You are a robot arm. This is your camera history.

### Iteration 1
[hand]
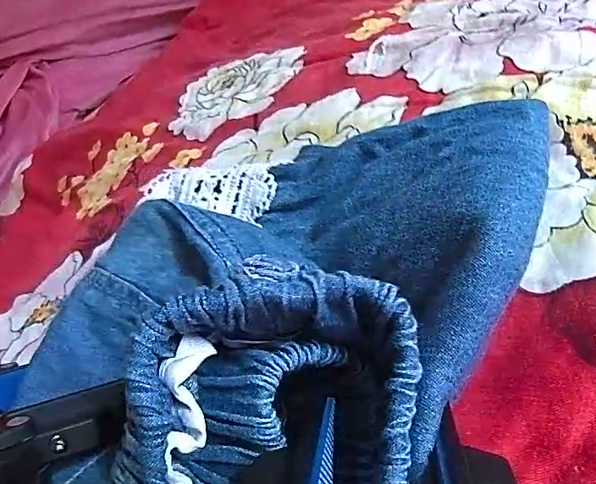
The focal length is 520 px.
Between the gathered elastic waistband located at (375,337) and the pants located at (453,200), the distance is 5.6 cm.
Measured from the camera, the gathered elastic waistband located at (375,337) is 10.7 cm away.
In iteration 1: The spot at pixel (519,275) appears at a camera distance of 12.9 cm.
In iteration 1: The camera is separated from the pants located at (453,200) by 14.4 cm.

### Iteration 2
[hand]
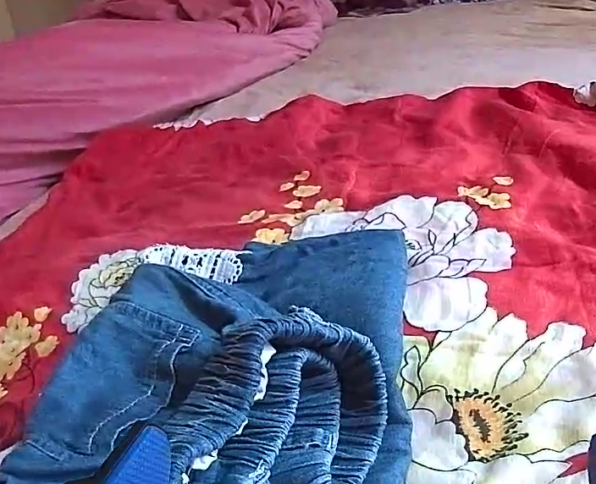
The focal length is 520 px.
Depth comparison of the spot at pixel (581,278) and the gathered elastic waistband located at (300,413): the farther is the spot at pixel (581,278).
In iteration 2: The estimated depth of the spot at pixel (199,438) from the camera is 16.9 cm.
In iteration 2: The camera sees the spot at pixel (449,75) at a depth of 75.6 cm.
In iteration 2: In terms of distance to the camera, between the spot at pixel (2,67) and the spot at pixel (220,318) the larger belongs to the spot at pixel (2,67).
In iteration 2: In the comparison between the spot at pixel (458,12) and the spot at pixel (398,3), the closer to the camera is the spot at pixel (458,12).
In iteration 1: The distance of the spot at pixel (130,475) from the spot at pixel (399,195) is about 11.0 cm.
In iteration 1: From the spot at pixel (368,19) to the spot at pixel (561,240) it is 26.8 cm.
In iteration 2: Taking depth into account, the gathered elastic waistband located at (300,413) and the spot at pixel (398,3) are 161.0 cm apart.
